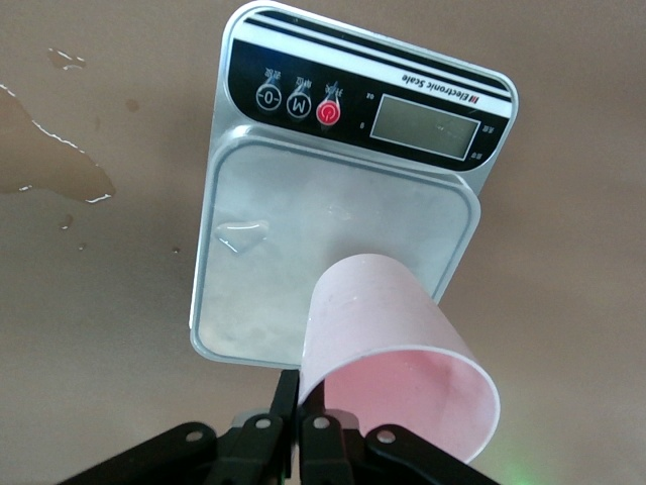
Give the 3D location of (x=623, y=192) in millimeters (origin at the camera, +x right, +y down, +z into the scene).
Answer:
(199, -36, 260)

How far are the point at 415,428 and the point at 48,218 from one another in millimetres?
234

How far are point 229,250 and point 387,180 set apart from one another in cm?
9.2

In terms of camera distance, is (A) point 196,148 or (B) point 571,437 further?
(B) point 571,437

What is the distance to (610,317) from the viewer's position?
322 millimetres

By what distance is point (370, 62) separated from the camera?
0.603 ft

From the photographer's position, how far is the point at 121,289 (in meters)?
0.260

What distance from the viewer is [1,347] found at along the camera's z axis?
27.4 centimetres

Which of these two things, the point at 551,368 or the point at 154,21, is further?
the point at 551,368

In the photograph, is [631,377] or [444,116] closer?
[444,116]

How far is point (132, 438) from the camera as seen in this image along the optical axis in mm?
341

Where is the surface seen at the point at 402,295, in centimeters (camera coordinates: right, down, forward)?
(3.7, 2.4, 19.1)

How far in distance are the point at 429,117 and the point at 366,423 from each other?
0.516 ft

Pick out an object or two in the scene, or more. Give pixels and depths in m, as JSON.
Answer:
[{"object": "cup", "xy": [394, 348], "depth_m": 0.147}]

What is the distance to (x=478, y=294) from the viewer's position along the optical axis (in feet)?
0.966

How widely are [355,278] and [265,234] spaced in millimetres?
53

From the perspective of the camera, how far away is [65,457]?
0.344m

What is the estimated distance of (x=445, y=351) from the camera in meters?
0.148
